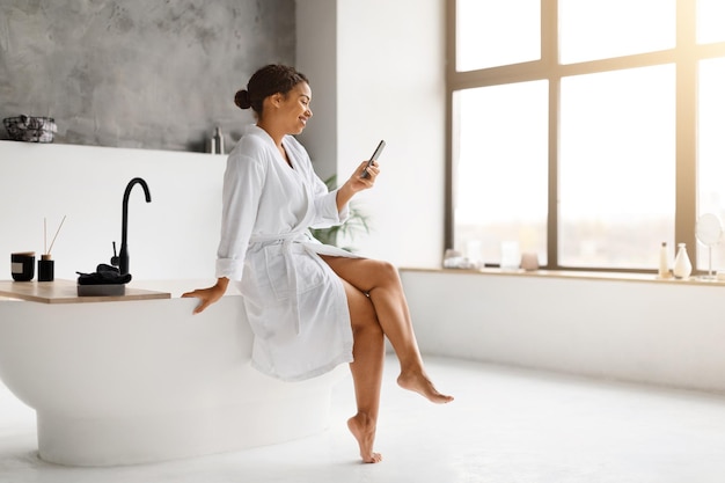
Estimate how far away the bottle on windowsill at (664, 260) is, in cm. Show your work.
Edge pixels: (664, 241), (664, 278)
True size ≈ 18.2 cm
Size in pixels = 278 - 241 = 37 px
Focal length ≈ 910 px
Distance = focal length * true size / size in pixels = 910 * 18.2 / 37 = 447.6 cm
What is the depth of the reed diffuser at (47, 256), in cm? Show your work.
Edge pixels: (63, 215), (50, 282)
True size ≈ 24.9 cm
Size in pixels = sqrt((63 - 50)^2 + (282 - 215)^2) = 68 px
Distance = focal length * true size / size in pixels = 910 * 24.9 / 68 = 333.2 cm
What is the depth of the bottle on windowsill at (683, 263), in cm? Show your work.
Edge pixels: (685, 243), (678, 279)
True size ≈ 17.1 cm
Size in pixels = sqrt((685 - 678)^2 + (279 - 243)^2) = 37 px
Distance = focal length * true size / size in pixels = 910 * 17.1 / 37 = 420.6 cm
